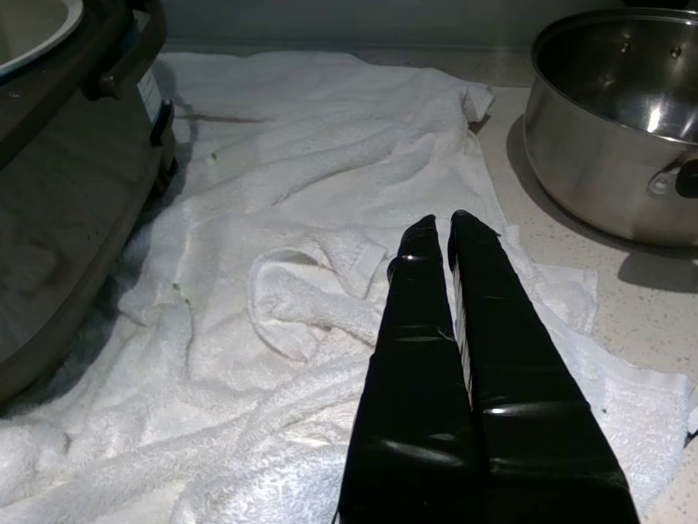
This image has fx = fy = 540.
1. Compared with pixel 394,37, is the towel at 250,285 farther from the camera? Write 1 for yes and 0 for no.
0
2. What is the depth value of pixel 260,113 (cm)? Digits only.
56.5
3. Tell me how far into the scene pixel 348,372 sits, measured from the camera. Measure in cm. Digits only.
31.1
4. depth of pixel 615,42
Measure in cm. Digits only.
49.3
